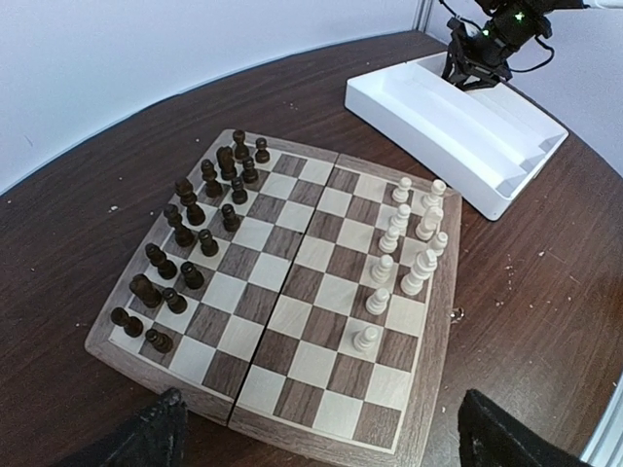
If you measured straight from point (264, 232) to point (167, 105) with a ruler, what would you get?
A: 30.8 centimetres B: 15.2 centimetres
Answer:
A
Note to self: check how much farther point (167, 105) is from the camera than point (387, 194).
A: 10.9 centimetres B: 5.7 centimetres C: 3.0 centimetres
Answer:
A
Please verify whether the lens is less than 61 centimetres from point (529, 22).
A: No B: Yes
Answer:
B
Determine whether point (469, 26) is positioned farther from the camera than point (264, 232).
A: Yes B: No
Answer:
A
